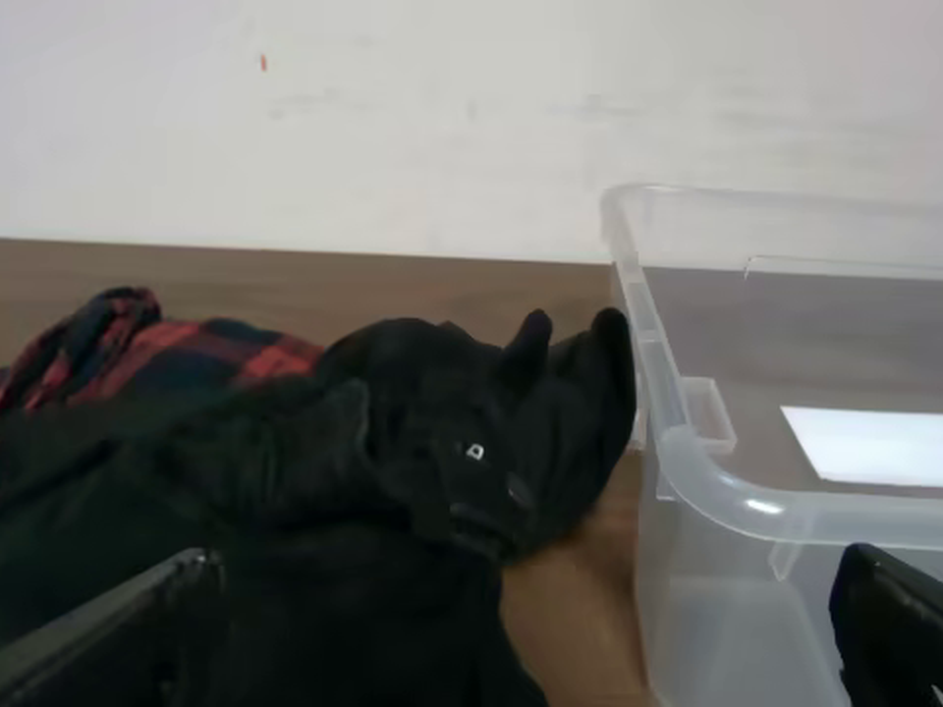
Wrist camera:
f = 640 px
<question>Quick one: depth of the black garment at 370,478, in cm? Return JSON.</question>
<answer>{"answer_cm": 24.2}</answer>
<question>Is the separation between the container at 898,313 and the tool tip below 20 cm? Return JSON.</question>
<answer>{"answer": false}</answer>
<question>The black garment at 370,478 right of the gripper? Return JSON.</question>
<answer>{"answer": false}</answer>
